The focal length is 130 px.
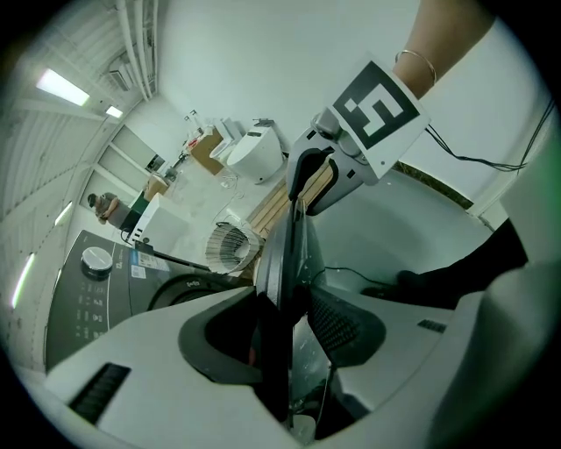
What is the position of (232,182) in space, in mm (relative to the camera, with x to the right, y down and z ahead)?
(-814, -682, 2166)

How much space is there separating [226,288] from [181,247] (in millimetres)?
2113

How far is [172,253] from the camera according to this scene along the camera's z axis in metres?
2.029

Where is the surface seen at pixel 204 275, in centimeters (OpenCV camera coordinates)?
(-29.4, 20.8, 46.0)

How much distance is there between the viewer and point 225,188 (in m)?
2.186

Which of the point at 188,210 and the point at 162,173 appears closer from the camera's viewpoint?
the point at 188,210

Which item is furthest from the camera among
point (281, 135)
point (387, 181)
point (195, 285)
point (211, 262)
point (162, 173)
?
point (162, 173)

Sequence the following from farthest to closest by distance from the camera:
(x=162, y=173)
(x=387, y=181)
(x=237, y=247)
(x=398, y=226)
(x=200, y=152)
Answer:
(x=162, y=173) > (x=200, y=152) > (x=237, y=247) > (x=387, y=181) > (x=398, y=226)

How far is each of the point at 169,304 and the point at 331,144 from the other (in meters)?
0.457

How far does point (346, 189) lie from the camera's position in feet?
0.523

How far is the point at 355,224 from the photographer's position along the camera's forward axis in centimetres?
82.9

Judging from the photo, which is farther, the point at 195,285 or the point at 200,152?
the point at 200,152

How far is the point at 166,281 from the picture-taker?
279 millimetres

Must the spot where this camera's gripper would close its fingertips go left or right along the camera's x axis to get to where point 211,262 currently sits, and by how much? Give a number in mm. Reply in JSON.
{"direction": "left", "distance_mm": 602}

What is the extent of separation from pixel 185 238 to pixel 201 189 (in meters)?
1.129

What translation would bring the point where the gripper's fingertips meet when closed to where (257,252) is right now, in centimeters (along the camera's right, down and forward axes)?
(-18.4, 17.3, 88.9)

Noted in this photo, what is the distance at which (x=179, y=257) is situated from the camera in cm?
189.8

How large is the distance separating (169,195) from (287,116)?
14.137 feet

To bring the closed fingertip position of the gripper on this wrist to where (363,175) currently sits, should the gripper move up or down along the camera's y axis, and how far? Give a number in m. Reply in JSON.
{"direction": "up", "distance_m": 0.108}

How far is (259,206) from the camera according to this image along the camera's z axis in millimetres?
1561

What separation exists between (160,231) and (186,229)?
0.457m

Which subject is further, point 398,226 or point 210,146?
point 210,146

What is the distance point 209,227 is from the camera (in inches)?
74.82

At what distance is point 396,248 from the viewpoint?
2.143ft

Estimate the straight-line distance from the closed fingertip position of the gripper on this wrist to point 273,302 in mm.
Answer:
23

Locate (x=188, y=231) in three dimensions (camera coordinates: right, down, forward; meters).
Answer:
(-1.658, 0.153, 2.123)

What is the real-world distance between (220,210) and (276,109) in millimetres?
1581
